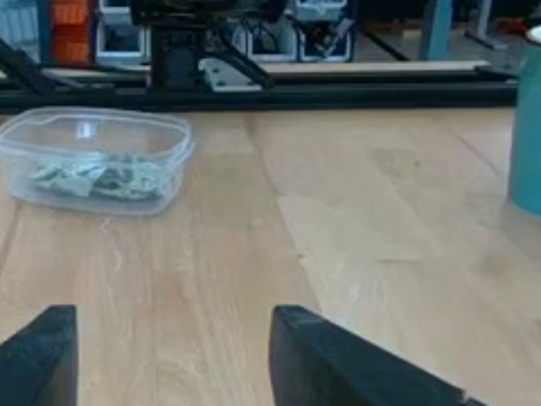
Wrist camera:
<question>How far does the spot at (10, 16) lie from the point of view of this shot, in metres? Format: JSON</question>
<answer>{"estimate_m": 2.652}</answer>
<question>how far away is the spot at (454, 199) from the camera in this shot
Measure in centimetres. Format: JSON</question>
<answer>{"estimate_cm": 58.4}</answer>
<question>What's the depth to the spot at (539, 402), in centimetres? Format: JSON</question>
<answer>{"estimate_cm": 37.4}</answer>
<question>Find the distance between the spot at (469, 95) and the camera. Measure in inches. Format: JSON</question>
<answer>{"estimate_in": 31.2}</answer>
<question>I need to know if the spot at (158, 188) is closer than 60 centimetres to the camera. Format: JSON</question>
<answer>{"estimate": true}</answer>
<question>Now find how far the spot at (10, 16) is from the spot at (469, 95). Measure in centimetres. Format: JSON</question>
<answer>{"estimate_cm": 228.4}</answer>
